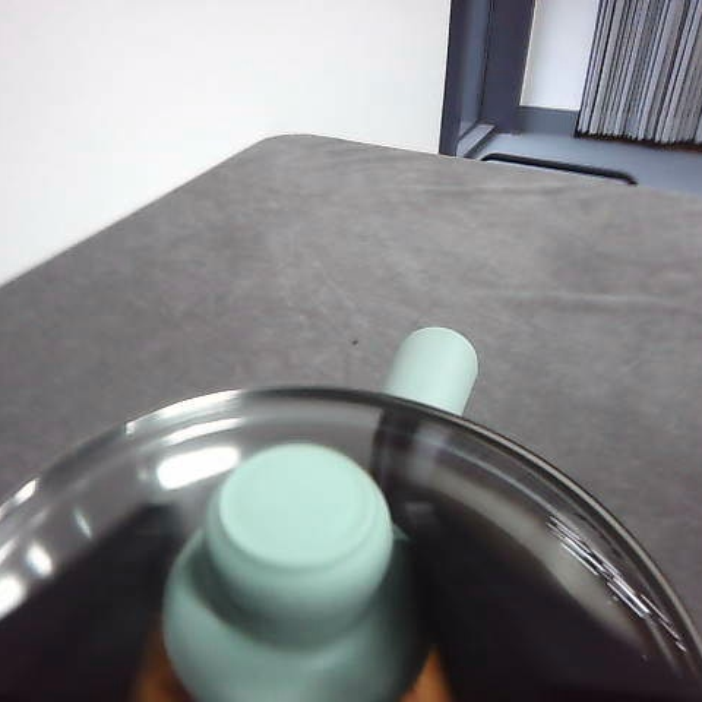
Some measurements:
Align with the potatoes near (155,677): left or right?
left
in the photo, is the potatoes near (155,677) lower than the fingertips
yes
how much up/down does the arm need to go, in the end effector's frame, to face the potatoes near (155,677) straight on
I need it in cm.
0.6 centimeters down
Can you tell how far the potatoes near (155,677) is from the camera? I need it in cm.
9.5 centimeters
